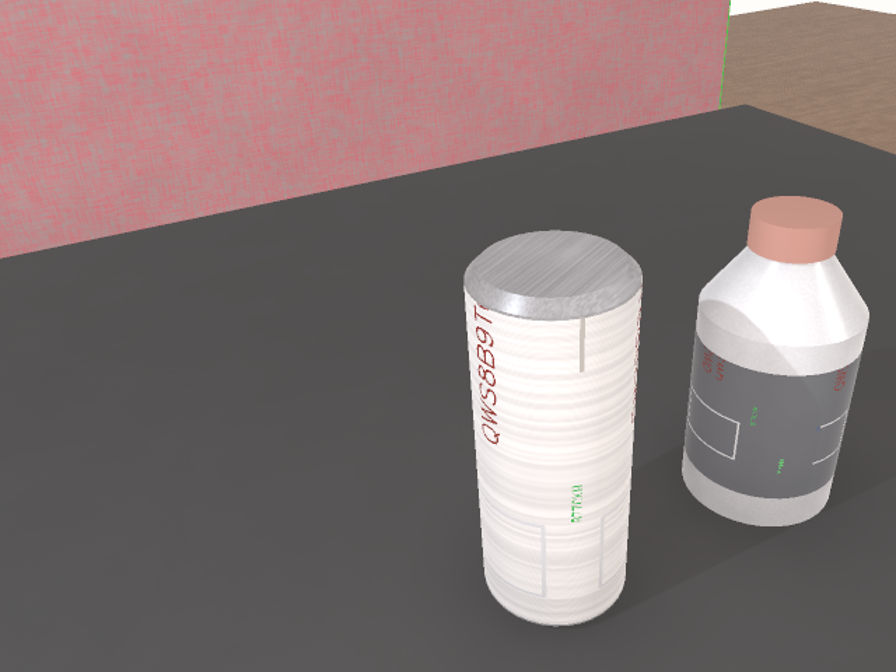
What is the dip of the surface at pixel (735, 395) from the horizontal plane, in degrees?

90

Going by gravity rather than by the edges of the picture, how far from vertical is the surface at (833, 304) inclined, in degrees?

35

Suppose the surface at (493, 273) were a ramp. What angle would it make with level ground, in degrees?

0

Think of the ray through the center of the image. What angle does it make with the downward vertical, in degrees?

59

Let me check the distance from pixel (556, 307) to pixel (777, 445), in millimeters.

134

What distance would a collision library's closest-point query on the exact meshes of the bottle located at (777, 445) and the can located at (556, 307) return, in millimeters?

48

